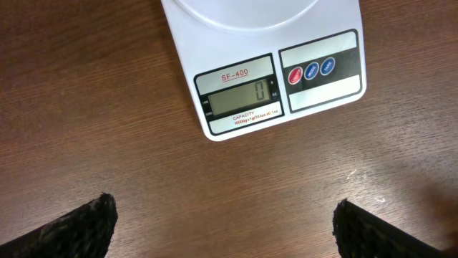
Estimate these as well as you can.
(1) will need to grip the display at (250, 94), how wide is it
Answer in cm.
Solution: 1.7cm
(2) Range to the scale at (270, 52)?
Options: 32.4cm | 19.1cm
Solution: 19.1cm
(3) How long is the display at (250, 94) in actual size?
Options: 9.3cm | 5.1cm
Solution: 5.1cm
